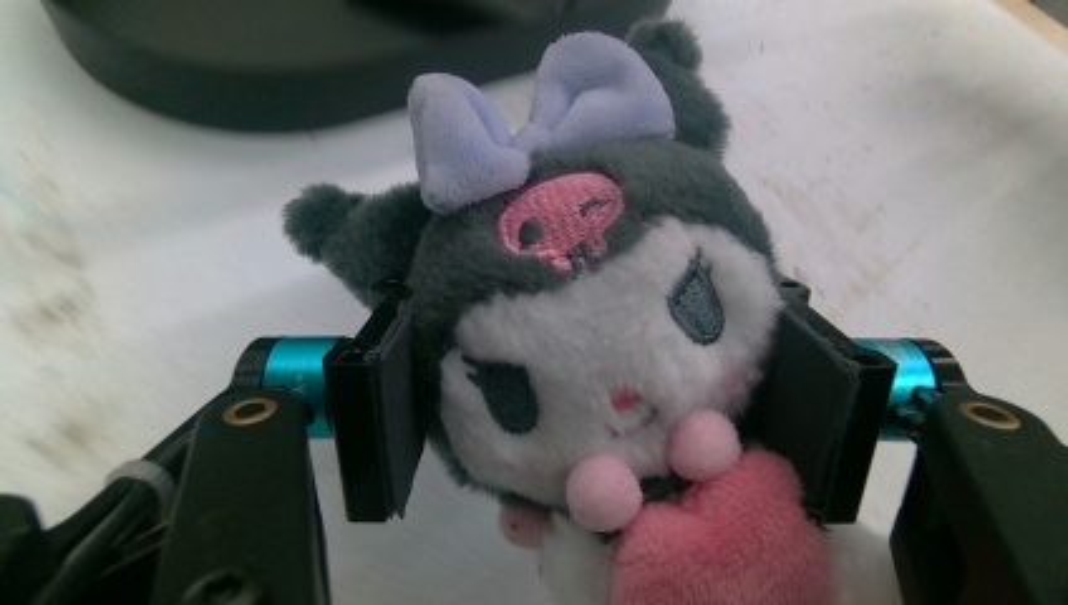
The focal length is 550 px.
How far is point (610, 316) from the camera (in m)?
0.08
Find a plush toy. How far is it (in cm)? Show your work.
Pixel: (573, 240)
Opposite edges: (419, 396), (778, 296)
Size in pixels = √((778 − 419)² + (396 − 296)²) = 373 px
Physical size ≈ 6.0 cm
Distance from the camera = focal length × physical size ÷ size in pixels = 550 × 6.0 ÷ 373 = 8.8 cm
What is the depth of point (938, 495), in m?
0.07
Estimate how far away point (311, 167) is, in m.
0.20
